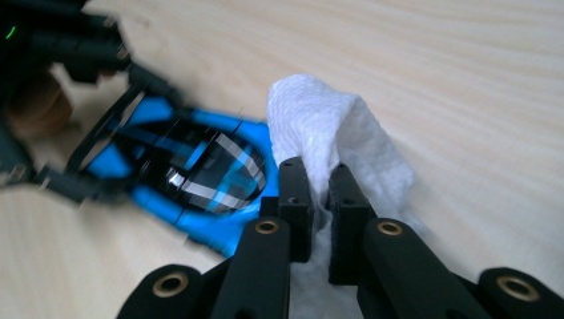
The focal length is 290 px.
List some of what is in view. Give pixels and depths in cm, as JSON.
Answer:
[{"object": "wipe", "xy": [333, 140], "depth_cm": 9.2}]

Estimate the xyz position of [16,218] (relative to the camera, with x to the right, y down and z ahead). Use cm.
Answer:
(-18.3, 4.0, 19.8)

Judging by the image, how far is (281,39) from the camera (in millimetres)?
206

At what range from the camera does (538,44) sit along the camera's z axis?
0.448 ft

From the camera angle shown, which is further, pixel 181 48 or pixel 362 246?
pixel 181 48

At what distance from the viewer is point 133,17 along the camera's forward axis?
0.320 m

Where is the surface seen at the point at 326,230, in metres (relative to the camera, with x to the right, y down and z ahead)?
(0.013, 0.020, 0.083)

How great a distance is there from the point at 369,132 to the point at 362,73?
75 millimetres

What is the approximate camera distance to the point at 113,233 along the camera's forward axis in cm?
16.3

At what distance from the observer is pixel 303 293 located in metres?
0.079

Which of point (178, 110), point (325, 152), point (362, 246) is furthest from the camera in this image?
point (178, 110)

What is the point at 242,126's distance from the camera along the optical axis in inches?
5.47

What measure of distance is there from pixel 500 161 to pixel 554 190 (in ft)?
0.061

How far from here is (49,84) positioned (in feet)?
0.621

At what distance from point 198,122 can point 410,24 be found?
0.448ft

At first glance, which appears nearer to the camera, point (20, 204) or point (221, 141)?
point (221, 141)

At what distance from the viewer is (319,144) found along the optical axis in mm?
92
